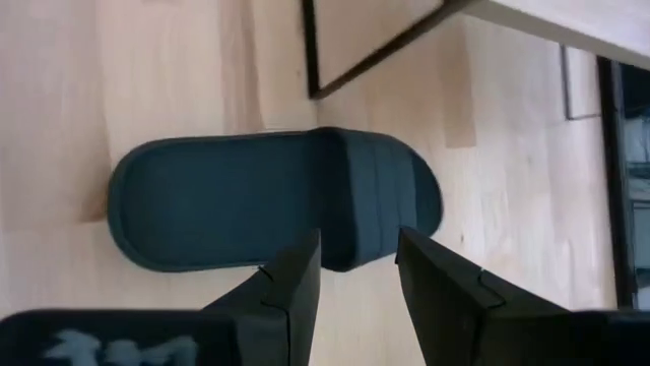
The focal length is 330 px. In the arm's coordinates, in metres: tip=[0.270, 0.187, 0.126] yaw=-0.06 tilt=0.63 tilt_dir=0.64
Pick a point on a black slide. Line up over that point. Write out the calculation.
Black slide: at (219, 198)
Spot straight below the gripper: (259, 220)
Error right in the image ≈ -0.024 m
Error up in the image ≈ 0.014 m
Image right, in the arm's axes = (cos(yaw), sin(yaw)) = (cos(-0.06), sin(-0.06)) = (0.998, -0.060)
Image up, in the arm's axes = (-sin(yaw), cos(yaw)) = (0.060, 0.998)
Move = error right * image right + error up * image up = -0.024 * (0.998, -0.060) + 0.014 * (0.060, 0.998) = (-0.023, 0.015) m
Target = tip + move = (0.270, 0.187) + (-0.023, 0.015) = (0.247, 0.202) m
Length of the move = sqrt((-0.023)^2 + 0.015^2) = 0.027 m
Already lined up (within 0.02 m)? 0.027 >= 0.02, so no
